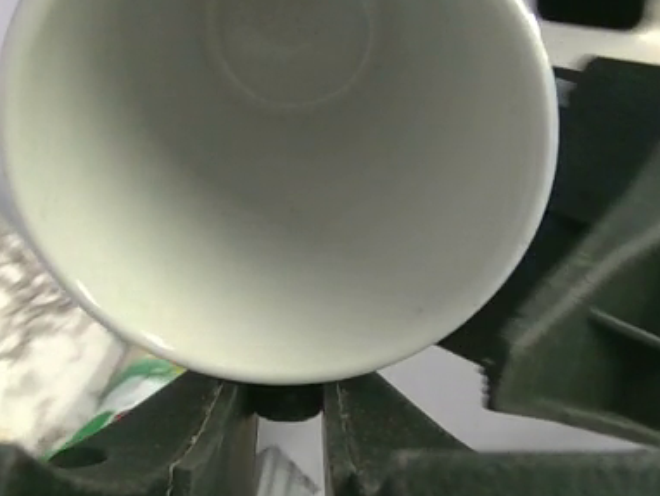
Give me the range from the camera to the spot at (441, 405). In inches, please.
32.5 inches.

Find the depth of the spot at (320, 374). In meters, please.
0.099 meters.

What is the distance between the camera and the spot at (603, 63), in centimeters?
20.6 centimeters.

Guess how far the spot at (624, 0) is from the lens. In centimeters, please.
21.2 centimeters.

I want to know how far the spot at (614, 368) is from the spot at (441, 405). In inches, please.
27.2 inches.

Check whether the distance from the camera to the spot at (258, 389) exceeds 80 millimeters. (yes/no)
Yes.

